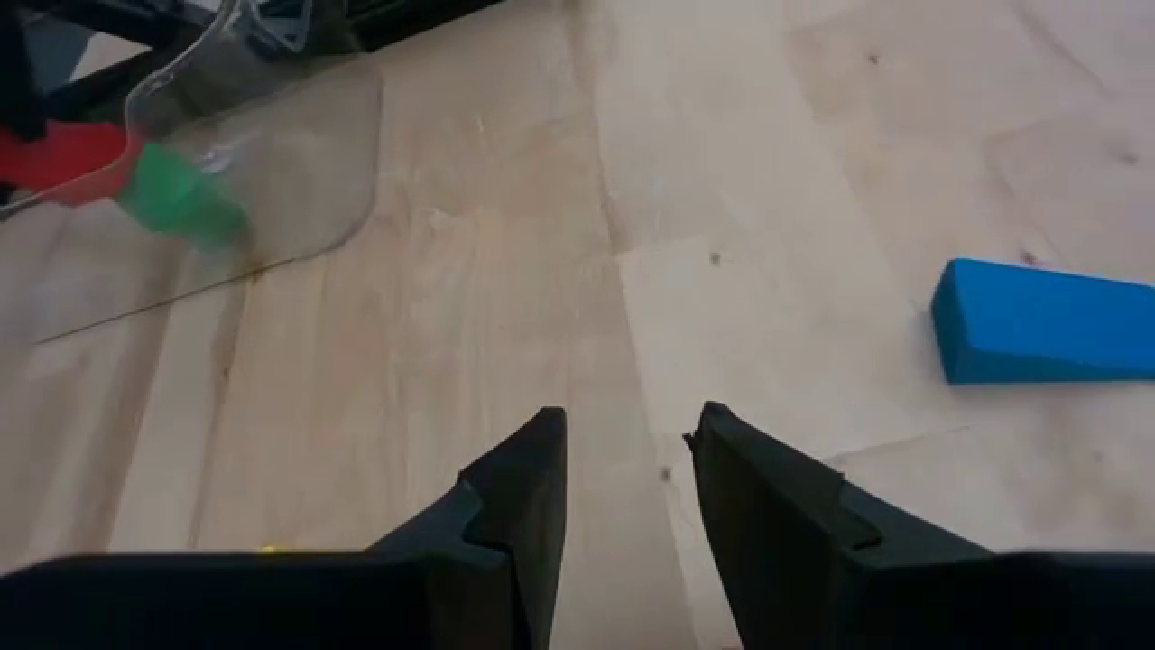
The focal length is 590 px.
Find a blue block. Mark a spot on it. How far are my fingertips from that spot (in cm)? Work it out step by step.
Where the fingertips would meet: at (640, 427), depth ≈ 10.9 cm
Blue block: at (1045, 325), depth ≈ 16.1 cm
Ahead = object depth - fingertip depth = 16.1 - 10.9 = 5.2 cm
Right of the fingertips ≈ 11.8 cm
Down from the fingertips ≈ -1.9 cm
Distance = √(ahead² + right² + down²) = √(5.2² + 11.8² + (-1.9)²) = 13.0 cm
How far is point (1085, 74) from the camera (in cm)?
21.6
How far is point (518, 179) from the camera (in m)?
0.277
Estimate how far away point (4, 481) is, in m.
0.281
